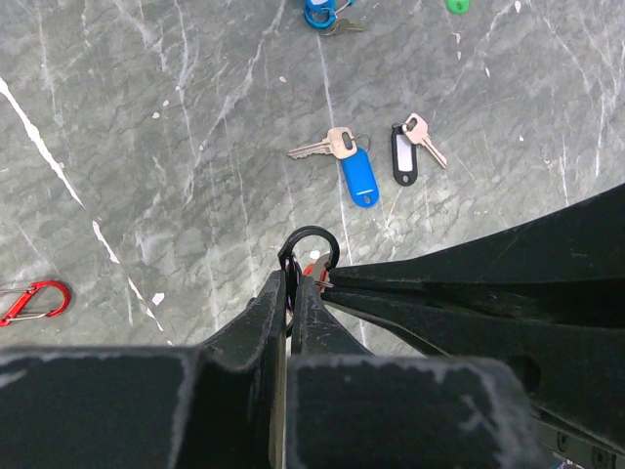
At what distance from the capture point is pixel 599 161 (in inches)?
14.76

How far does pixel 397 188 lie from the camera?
307mm

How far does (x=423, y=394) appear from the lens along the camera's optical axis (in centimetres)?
3.7

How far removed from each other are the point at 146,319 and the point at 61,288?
0.054 metres

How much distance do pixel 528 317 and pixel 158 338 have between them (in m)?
0.225

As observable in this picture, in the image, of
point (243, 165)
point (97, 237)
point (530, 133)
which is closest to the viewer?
point (97, 237)

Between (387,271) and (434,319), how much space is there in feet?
0.081

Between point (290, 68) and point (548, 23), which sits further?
point (548, 23)

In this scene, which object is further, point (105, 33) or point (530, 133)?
point (530, 133)

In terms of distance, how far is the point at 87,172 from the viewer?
24.1 cm

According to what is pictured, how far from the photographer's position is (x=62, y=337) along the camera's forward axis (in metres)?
0.235

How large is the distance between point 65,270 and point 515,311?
24.8 cm

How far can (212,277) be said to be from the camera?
263mm

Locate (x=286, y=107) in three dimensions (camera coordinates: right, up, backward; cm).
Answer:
(-1.8, 9.5, -28.0)

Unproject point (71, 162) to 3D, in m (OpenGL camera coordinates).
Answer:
(-0.151, 0.047, -0.238)

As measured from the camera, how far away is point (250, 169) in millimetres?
272

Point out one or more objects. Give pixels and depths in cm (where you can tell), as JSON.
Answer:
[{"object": "red carabiner clip", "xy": [29, 301], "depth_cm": 23.0}, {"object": "black-tagged key", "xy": [402, 151], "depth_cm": 30.6}, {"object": "black keyring", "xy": [311, 244]}, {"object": "blue-tagged key", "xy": [358, 176], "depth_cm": 29.1}, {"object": "red key", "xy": [311, 268]}]

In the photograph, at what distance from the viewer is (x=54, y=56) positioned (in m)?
0.237
